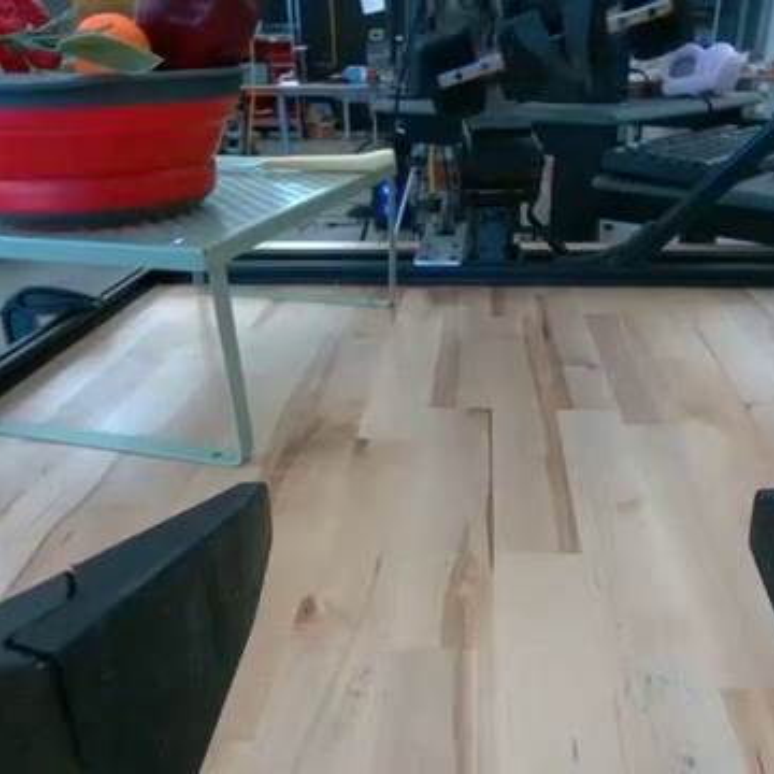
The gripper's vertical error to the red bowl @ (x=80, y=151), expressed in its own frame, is 0.051 m up.
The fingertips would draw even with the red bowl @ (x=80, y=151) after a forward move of 0.320 m.
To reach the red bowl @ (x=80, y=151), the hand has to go left.
